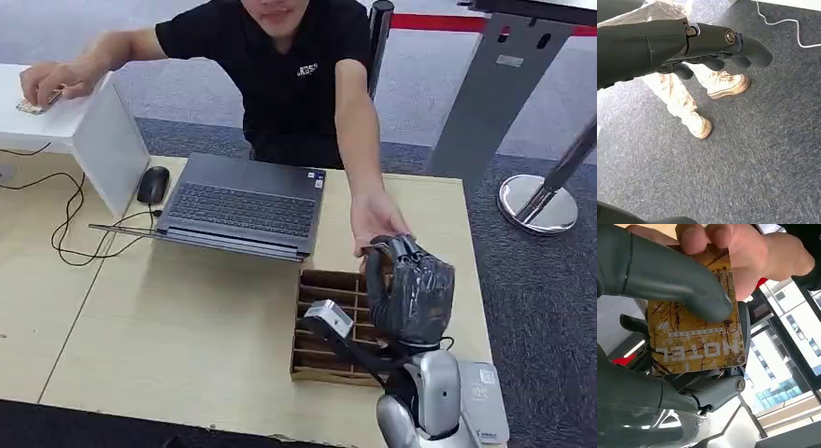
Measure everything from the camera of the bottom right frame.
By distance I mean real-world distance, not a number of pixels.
**Question:** How far is it from the spot at pixel (817,307) over to the spot at pixel (799,354)? Tell me briefly.
**Answer:** roughly 79 cm

**Question:** For this image, determine the depth of the spot at pixel (799,354). Tell me briefly.
**Answer:** 319 cm from the camera.

**Question:** Give an estimate of the distance between the spot at pixel (761,382) and the spot at pixel (782,291). Tell me briefly.
**Answer:** 185 cm

**Question:** depth from camera for the spot at pixel (789,298)
Answer in a sentence.
**Answer:** Its depth is about 369 cm.

**Question:** So how far away from us is the spot at pixel (817,307) in this picture? Tell me briefly.
**Answer:** Roughly 301 cm.

